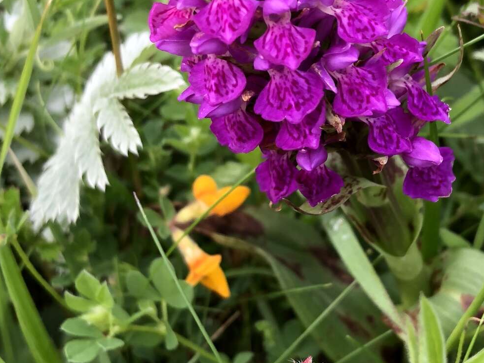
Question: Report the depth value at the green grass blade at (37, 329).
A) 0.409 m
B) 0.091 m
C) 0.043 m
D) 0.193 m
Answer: D

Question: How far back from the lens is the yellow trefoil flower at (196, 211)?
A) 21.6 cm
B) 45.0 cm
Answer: A

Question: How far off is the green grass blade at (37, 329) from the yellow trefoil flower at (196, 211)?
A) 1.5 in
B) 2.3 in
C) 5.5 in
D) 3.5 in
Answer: A

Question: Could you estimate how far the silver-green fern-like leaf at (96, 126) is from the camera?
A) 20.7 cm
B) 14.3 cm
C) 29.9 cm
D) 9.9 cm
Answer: A

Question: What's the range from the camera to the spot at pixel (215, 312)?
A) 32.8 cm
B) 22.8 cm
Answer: B

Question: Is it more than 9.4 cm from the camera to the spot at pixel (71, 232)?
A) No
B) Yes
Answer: B

